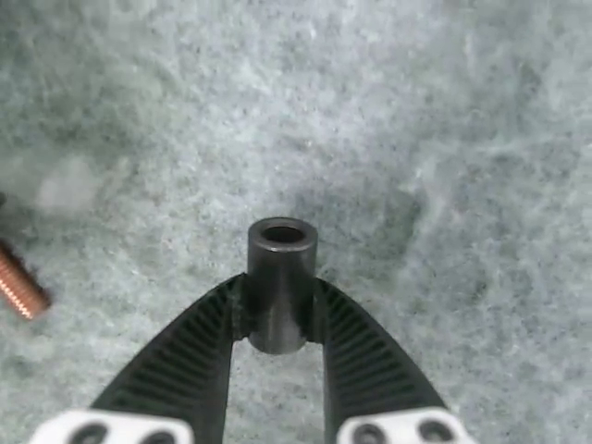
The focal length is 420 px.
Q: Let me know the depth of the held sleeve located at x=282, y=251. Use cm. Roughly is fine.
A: 11 cm.
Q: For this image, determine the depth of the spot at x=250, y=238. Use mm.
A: Around 114 mm.
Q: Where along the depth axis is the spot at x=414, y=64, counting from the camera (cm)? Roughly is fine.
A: Its depth is about 13 cm.
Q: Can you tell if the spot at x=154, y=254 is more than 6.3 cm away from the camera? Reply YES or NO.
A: YES.
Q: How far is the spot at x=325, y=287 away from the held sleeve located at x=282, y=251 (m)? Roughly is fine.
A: 0.02 m
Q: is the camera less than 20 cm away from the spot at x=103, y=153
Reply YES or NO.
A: YES.
